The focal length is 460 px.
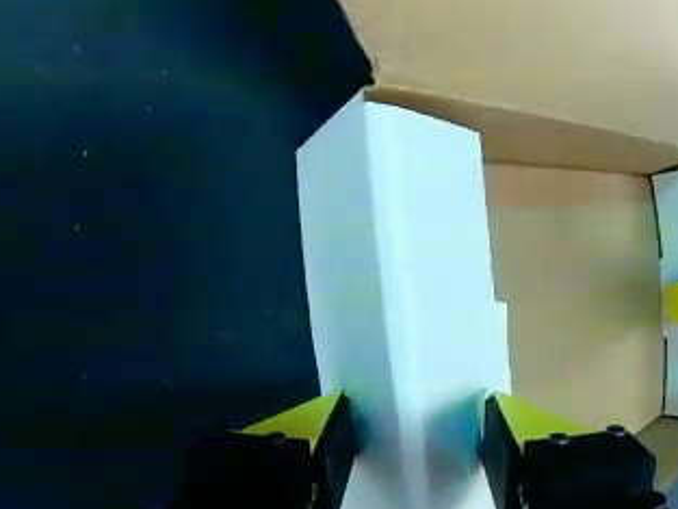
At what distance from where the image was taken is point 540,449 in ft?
0.231

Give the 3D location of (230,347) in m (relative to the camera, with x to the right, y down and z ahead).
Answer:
(-0.028, 0.024, 0.114)

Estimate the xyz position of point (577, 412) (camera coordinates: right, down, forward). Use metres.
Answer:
(0.095, 0.067, 0.162)

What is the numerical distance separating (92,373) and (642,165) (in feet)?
0.733

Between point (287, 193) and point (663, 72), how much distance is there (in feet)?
0.438

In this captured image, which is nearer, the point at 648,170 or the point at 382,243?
the point at 382,243

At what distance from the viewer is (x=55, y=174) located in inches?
3.83

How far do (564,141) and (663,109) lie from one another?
1.84 inches

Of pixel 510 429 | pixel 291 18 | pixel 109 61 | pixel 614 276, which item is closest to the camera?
pixel 510 429

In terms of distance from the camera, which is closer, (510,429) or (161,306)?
(510,429)

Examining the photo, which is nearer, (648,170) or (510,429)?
(510,429)

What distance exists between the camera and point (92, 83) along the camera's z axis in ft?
0.332

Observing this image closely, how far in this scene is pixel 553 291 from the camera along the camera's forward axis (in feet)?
0.523

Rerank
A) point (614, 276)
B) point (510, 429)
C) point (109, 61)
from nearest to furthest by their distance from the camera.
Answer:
point (510, 429) → point (109, 61) → point (614, 276)

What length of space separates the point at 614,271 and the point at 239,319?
0.159m

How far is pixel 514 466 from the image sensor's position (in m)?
0.074

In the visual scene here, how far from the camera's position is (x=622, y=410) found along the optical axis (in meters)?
0.176

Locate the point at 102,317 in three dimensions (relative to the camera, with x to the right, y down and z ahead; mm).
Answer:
(-58, 16, 101)

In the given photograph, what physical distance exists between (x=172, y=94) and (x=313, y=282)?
0.205ft

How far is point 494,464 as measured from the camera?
0.087 meters

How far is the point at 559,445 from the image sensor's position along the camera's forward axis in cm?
7.0

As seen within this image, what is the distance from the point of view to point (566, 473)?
2.51 inches

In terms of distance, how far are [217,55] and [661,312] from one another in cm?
23.2
